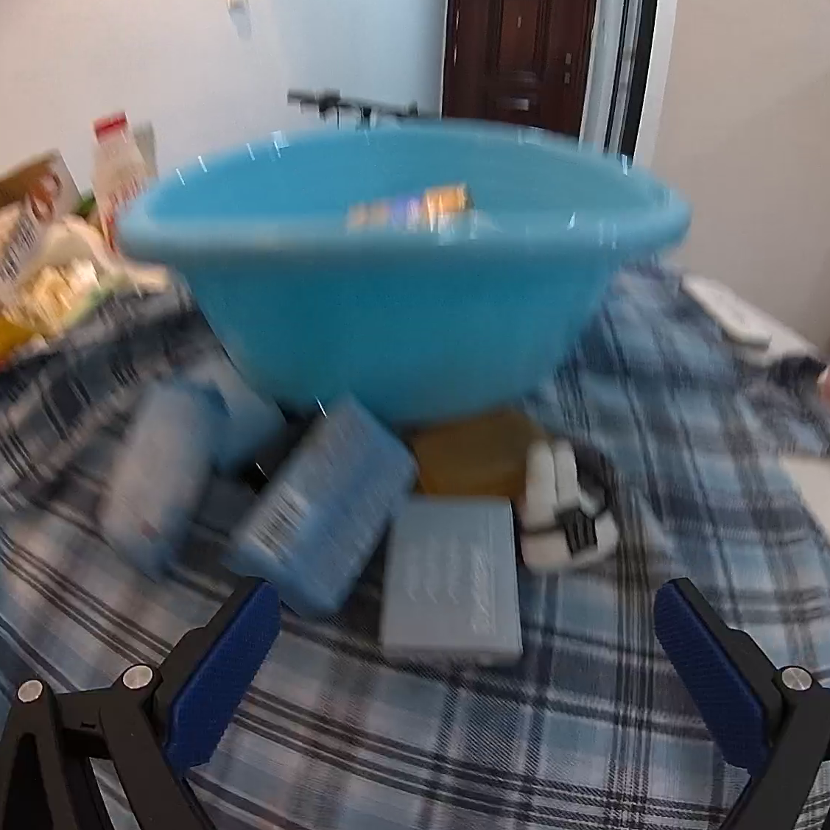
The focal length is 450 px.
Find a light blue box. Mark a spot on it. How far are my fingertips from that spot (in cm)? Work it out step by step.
Where the fingertips would meet: at (470, 574), depth ≈ 12.9 cm
Light blue box: at (328, 516), depth ≈ 15.7 cm
Ahead = object depth - fingertip depth = 15.7 - 12.9 = 2.8 cm
Right of the fingertips ≈ -5.1 cm
Down from the fingertips ≈ -1.3 cm
Total distance = √(ahead² + right² + down²) = √(2.8² + (-5.1)² + (-1.3)²) = 6.0 cm
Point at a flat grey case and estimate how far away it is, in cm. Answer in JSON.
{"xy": [451, 577], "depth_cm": 15.5}
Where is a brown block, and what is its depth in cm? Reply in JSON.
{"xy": [476, 451], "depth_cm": 20.0}
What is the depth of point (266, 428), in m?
0.204
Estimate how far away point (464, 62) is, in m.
2.699
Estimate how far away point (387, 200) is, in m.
0.325
